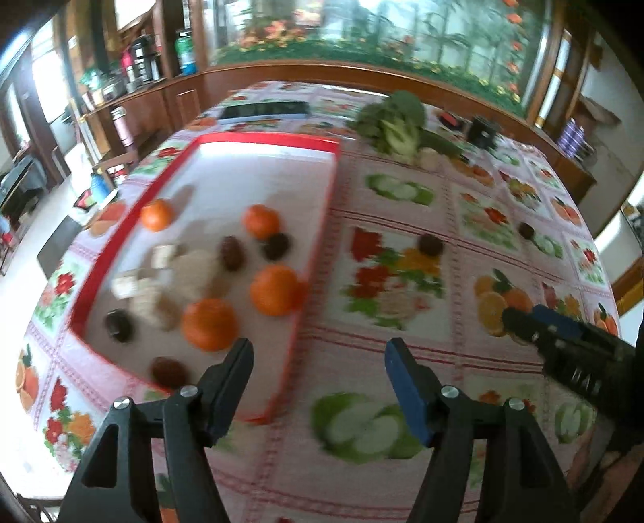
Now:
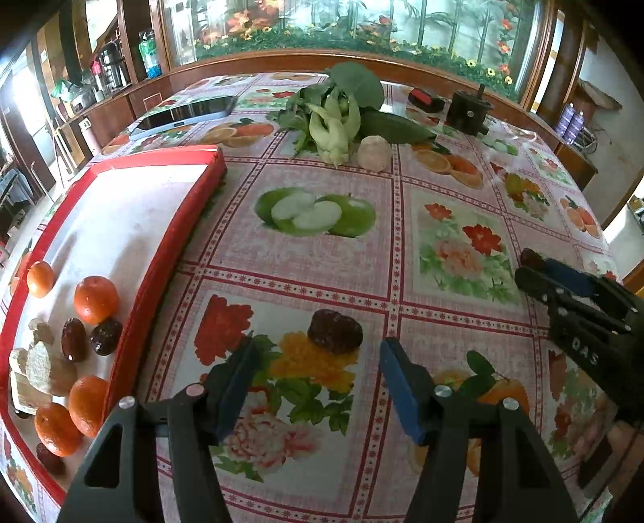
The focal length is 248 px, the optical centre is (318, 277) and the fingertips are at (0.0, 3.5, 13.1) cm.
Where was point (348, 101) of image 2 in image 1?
[408, 121]
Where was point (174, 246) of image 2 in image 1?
[331, 195]
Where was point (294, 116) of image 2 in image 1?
[373, 128]
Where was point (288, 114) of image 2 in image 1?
[366, 125]
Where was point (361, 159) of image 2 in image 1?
[422, 162]
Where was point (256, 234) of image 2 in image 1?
[371, 196]
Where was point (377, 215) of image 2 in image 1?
[435, 195]
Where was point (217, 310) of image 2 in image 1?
[359, 234]
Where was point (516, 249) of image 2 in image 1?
[516, 224]
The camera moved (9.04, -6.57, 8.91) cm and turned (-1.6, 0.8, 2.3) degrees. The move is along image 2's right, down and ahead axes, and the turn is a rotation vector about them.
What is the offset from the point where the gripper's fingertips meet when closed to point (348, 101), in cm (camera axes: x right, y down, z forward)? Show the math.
Match in image 1: (408, 121)
Lens distortion: too large to triangulate
Estimated depth ≈ 20.7 cm
Right of the camera ≈ 3.1 cm
Down from the camera ≈ -18.1 cm
From the fingertips = (right, down, depth) - fingertips = (3.1, -18.1, 20.7) - (0.0, 3.5, 13.1) = (3.1, -21.6, 7.6) cm
Would closing now pinch that exact spot? no
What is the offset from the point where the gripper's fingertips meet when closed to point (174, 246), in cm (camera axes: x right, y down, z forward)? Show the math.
Match in image 1: (331, 195)
Lens distortion: too large to triangulate
Estimated depth ≈ 13.0 cm
Right of the camera ≈ -8.6 cm
Down from the camera ≈ -1.9 cm
From the fingertips = (right, down, depth) - fingertips = (-8.6, -1.9, 13.0) - (0.0, 3.5, 13.1) = (-8.6, -5.4, -0.1) cm
Would closing now pinch that exact spot? no
